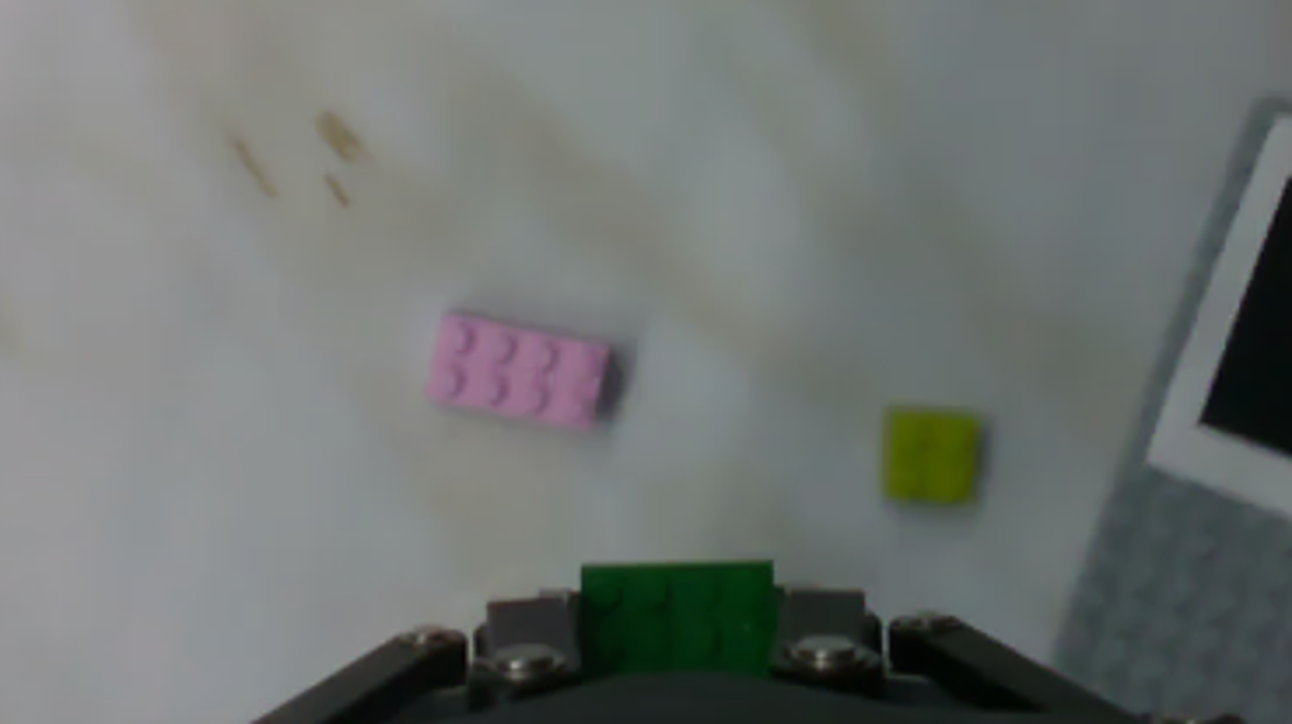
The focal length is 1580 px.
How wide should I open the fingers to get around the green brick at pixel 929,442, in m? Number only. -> 0.018
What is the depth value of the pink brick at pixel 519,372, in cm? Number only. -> 29.9
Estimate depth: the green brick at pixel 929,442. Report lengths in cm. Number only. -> 30.7
